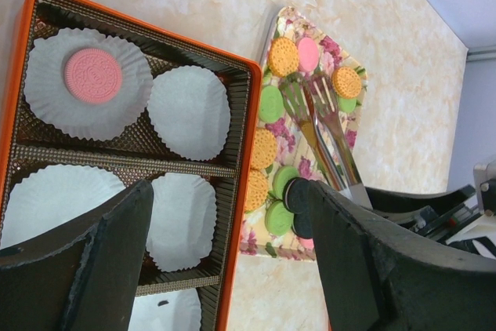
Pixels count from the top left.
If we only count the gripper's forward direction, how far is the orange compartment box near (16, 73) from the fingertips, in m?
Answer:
About 0.084 meters, forward only.
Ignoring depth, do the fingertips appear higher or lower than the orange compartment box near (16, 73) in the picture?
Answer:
In the picture, the fingertips appear lower than the orange compartment box near (16, 73).
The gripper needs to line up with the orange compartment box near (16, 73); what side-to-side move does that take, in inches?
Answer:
That's 5.1 inches left.
